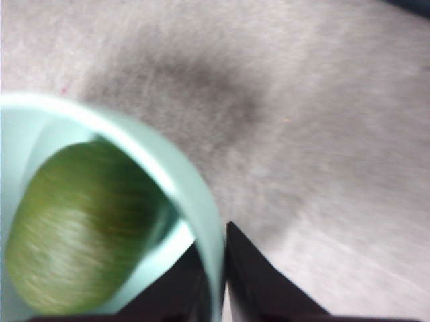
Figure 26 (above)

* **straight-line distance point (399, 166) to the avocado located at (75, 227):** 13cm
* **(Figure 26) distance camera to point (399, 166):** 13cm
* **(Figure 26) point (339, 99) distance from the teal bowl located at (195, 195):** 7cm
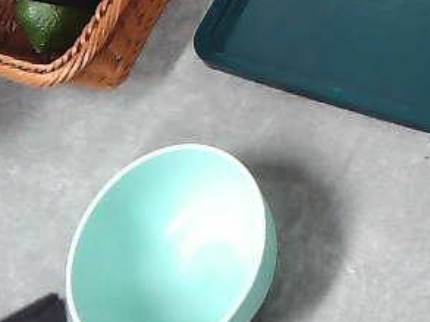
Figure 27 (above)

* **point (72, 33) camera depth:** 51cm
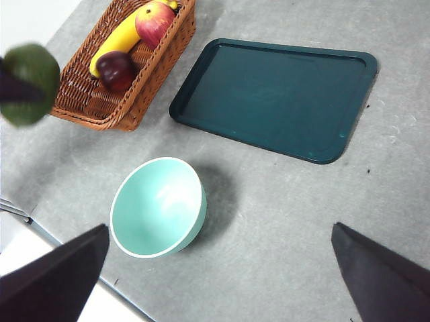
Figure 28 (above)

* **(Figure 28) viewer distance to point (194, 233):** 34cm
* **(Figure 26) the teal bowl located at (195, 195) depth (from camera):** 13cm
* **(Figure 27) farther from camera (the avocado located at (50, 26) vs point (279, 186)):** the avocado located at (50, 26)
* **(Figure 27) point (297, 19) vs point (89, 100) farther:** point (89, 100)
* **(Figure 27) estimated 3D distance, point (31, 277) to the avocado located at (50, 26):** 18cm
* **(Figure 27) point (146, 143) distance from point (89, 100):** 7cm
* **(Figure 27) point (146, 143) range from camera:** 47cm
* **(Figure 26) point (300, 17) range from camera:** 12cm
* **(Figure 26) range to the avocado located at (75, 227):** 10cm
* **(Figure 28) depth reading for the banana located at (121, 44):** 53cm
